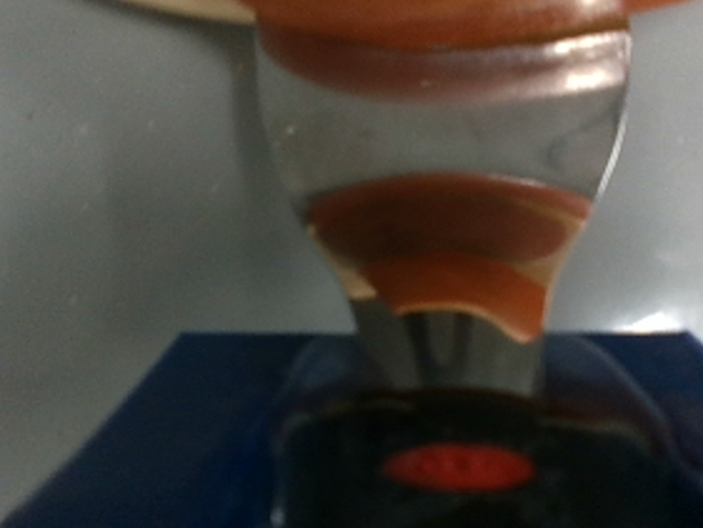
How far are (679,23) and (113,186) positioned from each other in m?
0.09

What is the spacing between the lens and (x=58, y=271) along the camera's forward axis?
0.12 m

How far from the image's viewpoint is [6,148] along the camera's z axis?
12.0cm

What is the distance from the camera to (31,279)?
11.9cm

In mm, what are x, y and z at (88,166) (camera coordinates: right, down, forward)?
(-40, -15, 119)

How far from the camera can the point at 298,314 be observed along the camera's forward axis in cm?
11.5

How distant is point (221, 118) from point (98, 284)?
1.23 inches

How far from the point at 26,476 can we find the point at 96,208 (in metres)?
0.04

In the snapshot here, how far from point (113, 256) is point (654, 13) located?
0.09 meters

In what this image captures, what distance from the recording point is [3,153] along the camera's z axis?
120 millimetres

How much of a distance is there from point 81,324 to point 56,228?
0.050ft

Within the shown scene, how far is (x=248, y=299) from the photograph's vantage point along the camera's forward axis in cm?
11.5

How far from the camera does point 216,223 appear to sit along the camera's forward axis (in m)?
0.12

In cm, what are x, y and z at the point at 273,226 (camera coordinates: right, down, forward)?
(-1.2, -0.6, 11.5)

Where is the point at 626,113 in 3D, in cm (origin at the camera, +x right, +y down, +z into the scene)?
(4.0, -2.2, 11.1)

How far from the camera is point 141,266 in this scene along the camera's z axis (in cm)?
11.7

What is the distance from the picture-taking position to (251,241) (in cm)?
11.6
